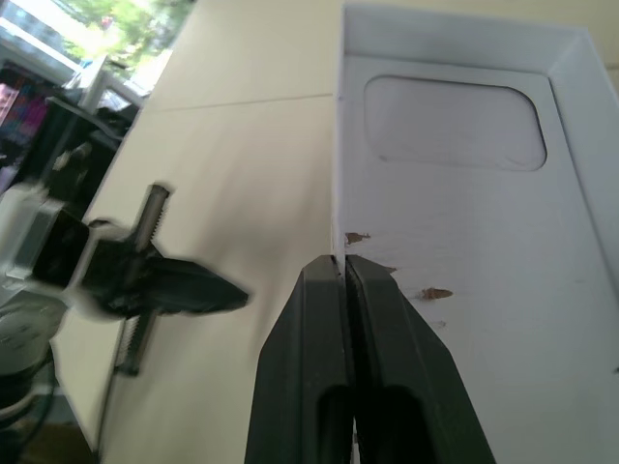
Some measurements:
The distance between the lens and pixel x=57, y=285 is 0.207 m.
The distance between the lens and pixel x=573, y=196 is 0.147 m.
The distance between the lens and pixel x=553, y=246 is 0.136 m.
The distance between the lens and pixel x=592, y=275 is 0.131 m.
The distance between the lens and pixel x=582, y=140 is 0.149 m.
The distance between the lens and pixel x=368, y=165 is 0.139 m.
